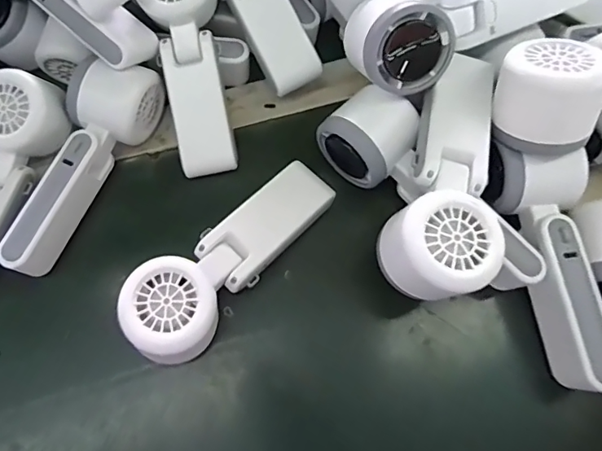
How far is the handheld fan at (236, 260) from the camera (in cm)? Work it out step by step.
Edges: (301, 162), (138, 350)
True size ≈ 16.7 cm
Size in pixels = √((301 - 138)² + (350 - 162)²) = 249 px
Focal length ≈ 480 px
Distance from the camera = focal length × true size / size in pixels = 480 × 16.7 / 249 = 32.2 cm
